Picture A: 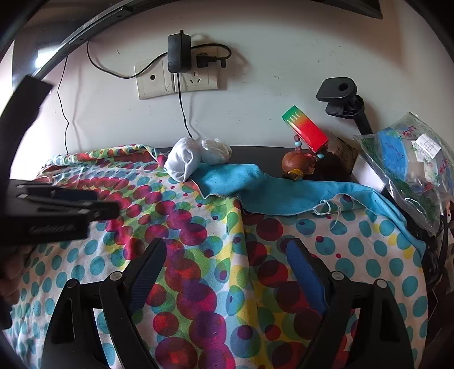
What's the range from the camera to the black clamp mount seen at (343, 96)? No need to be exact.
about 0.19 m
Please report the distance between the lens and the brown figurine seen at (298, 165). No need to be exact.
about 0.23 m
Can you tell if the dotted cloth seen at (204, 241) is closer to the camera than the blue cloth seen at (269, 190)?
yes
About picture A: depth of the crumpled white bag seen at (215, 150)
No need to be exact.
about 0.24 m
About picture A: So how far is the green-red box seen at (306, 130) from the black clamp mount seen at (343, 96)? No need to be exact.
about 0.09 m
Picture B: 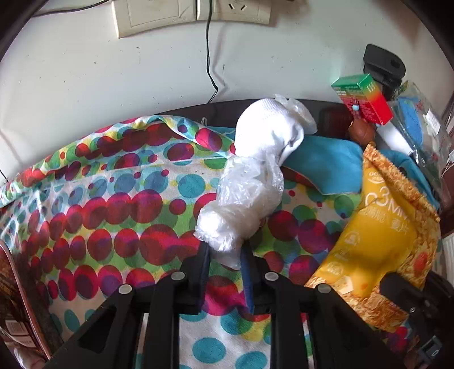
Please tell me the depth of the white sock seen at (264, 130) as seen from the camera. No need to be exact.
about 0.13 m
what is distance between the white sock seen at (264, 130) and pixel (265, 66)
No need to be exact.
about 0.15 m
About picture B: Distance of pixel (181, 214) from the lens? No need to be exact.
about 0.14 m
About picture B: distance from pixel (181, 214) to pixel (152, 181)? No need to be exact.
about 0.05 m
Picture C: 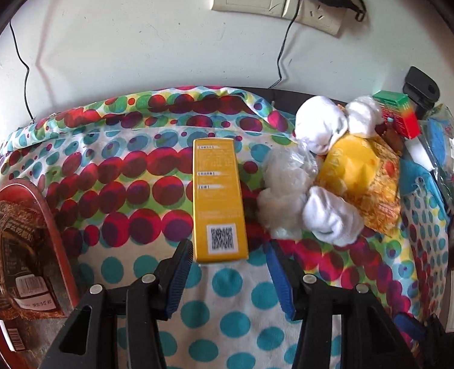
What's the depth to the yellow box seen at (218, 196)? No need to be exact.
about 0.11 m
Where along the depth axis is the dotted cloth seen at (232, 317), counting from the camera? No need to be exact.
about 0.12 m
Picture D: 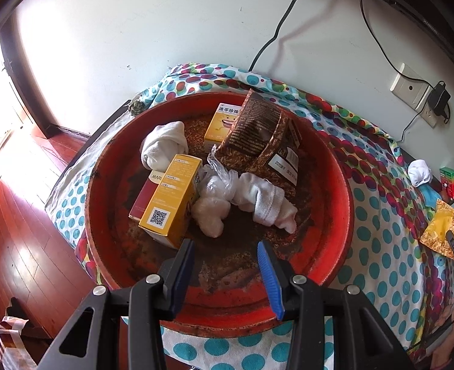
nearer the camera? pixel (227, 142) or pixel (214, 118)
pixel (227, 142)
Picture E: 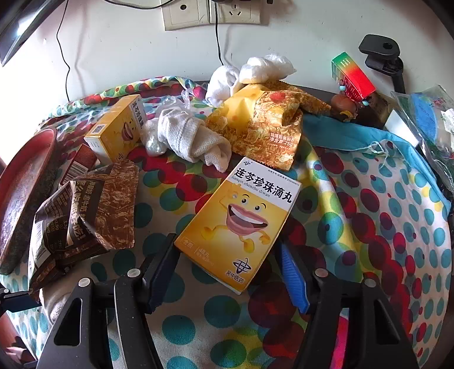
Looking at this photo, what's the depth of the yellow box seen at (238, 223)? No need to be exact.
about 0.11 m
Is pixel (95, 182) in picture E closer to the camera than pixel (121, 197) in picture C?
yes
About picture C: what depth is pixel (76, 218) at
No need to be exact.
about 0.14 m
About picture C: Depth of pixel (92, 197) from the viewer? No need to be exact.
about 0.16 m
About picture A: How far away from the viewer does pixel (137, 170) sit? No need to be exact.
about 0.30 m
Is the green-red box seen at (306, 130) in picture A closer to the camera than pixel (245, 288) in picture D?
no
